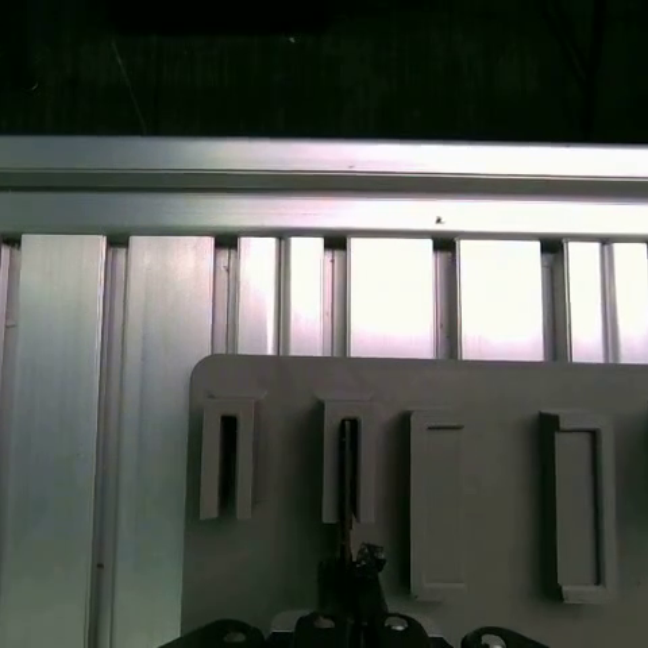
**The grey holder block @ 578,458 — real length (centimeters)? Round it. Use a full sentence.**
The longest measurement of the grey holder block @ 578,458 is around 6cm.

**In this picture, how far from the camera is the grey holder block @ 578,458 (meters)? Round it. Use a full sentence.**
The grey holder block @ 578,458 sits 0.17m from the camera.

